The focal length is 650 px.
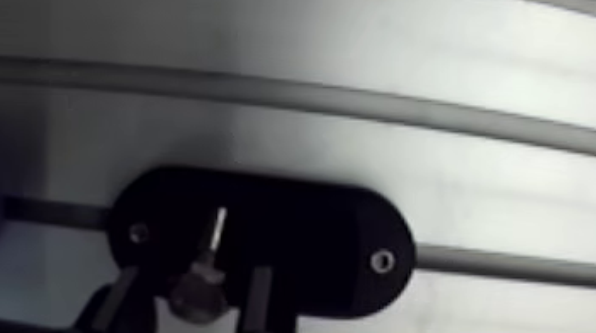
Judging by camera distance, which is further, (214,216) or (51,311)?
(51,311)

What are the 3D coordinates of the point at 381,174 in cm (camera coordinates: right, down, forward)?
(2.8, 0.3, 22.0)

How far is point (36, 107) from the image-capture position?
216 mm

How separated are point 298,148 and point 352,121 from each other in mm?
20

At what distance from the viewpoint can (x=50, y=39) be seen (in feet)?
0.70

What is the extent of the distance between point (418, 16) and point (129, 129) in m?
0.10

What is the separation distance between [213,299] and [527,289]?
0.12 metres

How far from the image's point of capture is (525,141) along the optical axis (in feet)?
0.73

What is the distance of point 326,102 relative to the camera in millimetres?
221

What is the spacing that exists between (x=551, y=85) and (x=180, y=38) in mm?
127

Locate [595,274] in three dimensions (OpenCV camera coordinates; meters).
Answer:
(0.116, 0.040, 0.232)

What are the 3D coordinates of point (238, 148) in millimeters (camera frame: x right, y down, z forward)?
(-20, -6, 219)

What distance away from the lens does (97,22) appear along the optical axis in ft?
0.69

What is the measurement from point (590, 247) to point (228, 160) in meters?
0.14

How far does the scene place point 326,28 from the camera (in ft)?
0.69

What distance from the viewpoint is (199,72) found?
0.22 metres

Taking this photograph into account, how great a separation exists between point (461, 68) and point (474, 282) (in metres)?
0.08

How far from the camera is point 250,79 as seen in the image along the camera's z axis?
22.0 centimetres

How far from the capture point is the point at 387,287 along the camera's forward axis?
0.704ft
